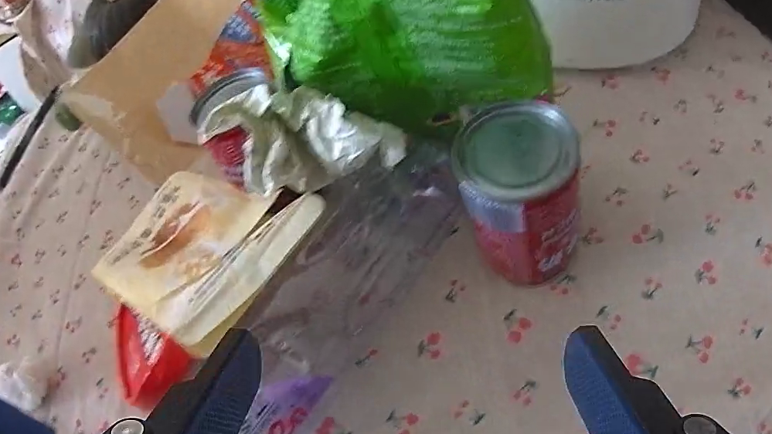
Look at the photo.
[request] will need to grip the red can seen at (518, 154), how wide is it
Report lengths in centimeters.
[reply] 4.7 cm.
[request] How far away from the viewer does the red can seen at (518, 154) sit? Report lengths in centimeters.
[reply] 18.4 cm.
